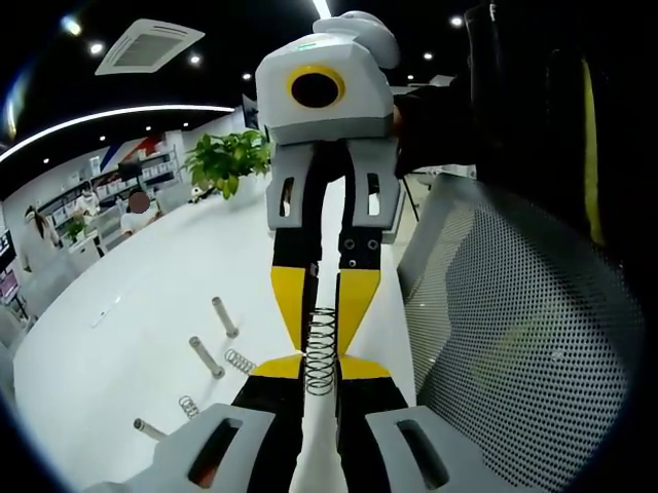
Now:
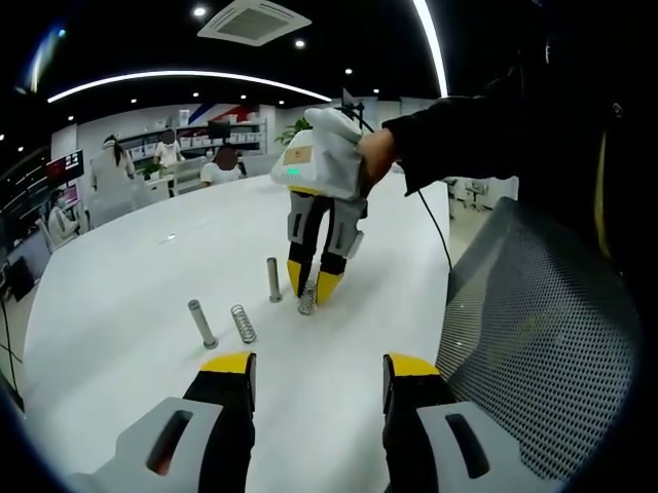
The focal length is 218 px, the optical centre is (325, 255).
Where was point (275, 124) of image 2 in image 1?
[183, 148]
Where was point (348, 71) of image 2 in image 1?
[245, 76]
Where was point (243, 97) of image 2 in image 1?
[148, 128]
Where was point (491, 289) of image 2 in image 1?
[455, 284]
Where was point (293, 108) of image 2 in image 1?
[198, 128]
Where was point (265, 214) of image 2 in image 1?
[184, 257]
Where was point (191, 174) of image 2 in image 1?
[113, 224]
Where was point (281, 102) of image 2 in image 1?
[185, 124]
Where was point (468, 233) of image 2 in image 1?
hidden
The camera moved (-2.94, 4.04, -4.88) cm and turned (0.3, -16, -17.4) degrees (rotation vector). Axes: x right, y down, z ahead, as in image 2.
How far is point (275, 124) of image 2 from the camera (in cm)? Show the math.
Match in image 1: (183, 148)
Lens distortion: too large to triangulate
Depth: about 582.3 cm
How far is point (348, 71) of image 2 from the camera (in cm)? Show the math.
Match in image 1: (245, 76)
Lens distortion: too large to triangulate
Depth: about 333.5 cm
